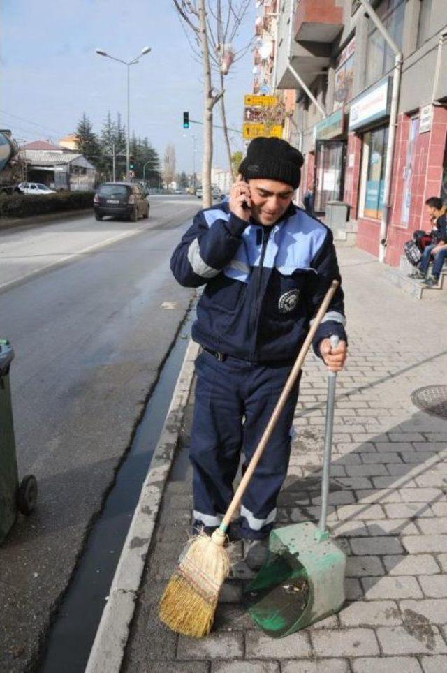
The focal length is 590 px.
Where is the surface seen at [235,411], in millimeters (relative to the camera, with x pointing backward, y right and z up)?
(-2723, 57, -349)

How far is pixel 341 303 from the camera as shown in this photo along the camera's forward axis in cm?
276

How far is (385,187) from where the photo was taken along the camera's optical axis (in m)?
12.5

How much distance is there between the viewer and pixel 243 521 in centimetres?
298

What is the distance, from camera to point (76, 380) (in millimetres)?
5781

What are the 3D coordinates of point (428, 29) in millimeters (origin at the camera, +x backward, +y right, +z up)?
(-10484, 3670, 5495)

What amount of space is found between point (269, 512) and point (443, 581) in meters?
0.87

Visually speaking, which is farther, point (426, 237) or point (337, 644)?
point (426, 237)

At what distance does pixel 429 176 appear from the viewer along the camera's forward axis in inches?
400

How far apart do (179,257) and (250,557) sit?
1.50 m

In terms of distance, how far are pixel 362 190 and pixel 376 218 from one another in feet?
7.17

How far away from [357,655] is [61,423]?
3096mm

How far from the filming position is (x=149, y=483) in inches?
145

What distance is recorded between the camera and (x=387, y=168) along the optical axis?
491 inches

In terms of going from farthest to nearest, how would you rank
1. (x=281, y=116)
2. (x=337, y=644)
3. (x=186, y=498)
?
(x=281, y=116) > (x=186, y=498) > (x=337, y=644)

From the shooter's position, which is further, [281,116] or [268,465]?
[281,116]

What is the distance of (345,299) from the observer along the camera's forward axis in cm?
944

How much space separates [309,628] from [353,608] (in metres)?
0.24

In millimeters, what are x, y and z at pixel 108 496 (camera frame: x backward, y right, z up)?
(-3760, -738, -1025)

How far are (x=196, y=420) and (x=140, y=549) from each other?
0.78m

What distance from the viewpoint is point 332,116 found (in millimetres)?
19406

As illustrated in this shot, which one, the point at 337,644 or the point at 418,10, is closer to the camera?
the point at 337,644

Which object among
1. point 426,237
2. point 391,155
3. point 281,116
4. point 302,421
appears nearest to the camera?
point 302,421
